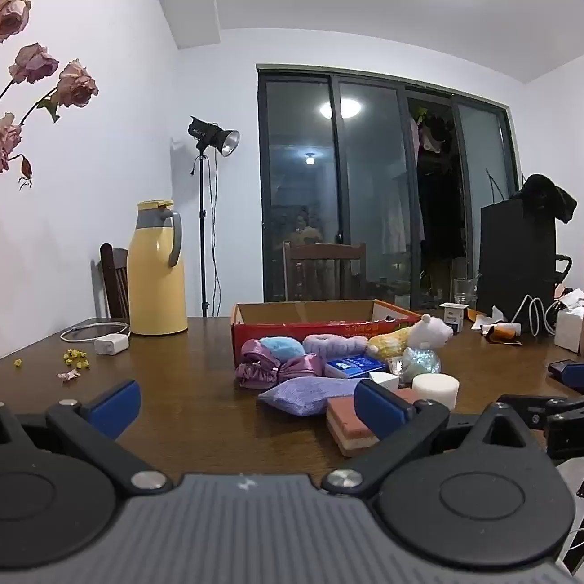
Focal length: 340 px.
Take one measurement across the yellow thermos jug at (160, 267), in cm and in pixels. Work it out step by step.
Real size ≈ 13.4 cm
Edges: (126, 270), (183, 266)
Apparent size = √((183 − 126)² + (270 − 266)²) = 57 px
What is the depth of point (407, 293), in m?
2.411
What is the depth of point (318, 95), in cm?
218.2
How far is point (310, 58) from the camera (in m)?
2.024
